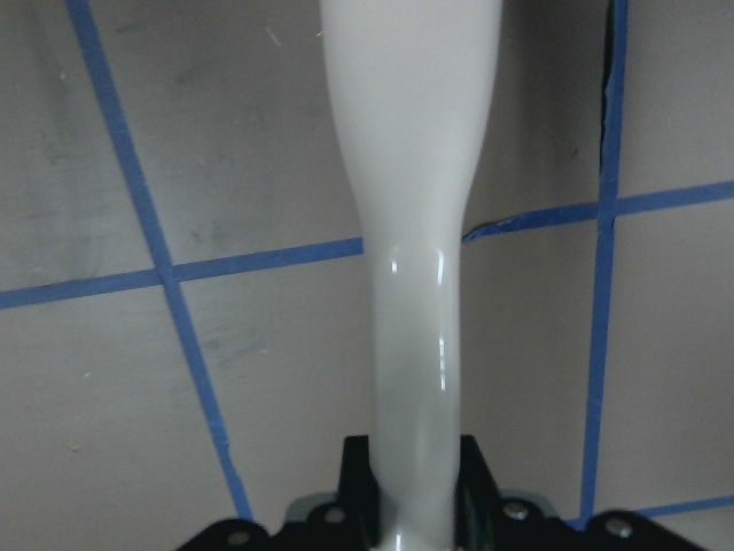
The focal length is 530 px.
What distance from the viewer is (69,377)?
31.4 cm

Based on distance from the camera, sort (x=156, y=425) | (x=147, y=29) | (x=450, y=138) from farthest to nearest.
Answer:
(x=156, y=425) → (x=147, y=29) → (x=450, y=138)

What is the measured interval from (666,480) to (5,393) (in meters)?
0.44

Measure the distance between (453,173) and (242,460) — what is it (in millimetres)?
288

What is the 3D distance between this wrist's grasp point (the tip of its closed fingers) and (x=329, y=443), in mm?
194

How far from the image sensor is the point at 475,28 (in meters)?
0.11

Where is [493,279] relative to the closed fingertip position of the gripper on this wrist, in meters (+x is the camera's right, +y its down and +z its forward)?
(0.057, -0.057, 0.136)

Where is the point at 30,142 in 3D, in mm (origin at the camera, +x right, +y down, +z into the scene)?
(-162, -65, 254)

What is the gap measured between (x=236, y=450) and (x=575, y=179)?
0.854ft

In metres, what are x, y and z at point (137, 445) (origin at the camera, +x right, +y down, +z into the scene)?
(-0.148, 0.107, 0.338)

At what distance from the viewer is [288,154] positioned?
26.2 centimetres

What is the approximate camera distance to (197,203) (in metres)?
0.27

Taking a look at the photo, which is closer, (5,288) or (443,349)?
(443,349)

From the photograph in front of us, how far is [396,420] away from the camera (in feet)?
0.42

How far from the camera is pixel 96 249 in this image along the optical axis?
0.917 feet

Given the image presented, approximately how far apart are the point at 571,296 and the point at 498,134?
0.345 feet

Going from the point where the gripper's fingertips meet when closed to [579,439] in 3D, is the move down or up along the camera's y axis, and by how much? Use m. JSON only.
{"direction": "down", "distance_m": 0.049}

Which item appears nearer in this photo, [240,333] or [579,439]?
[240,333]

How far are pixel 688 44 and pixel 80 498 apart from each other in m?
0.44

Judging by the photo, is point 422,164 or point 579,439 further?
point 579,439

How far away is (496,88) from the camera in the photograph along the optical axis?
0.827 feet

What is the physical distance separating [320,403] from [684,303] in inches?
8.78

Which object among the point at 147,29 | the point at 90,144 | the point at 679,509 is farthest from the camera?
the point at 679,509

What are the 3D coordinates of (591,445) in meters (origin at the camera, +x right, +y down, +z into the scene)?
(0.148, 0.112, 0.354)

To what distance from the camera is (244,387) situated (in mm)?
322

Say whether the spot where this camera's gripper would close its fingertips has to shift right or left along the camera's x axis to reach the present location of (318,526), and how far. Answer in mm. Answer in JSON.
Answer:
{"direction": "left", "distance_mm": 23}

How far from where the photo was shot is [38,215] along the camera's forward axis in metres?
0.27
